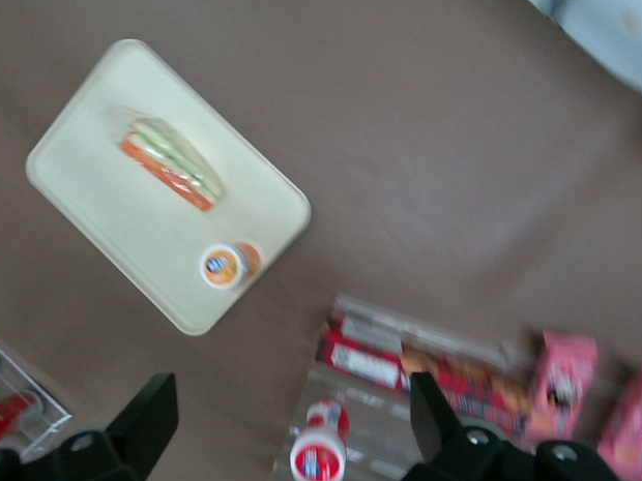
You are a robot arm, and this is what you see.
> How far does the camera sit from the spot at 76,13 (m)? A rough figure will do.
0.59
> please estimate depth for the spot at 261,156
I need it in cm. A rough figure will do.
56
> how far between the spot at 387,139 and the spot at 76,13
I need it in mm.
498
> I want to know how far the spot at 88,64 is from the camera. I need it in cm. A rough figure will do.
59
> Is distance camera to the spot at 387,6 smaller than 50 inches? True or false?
true
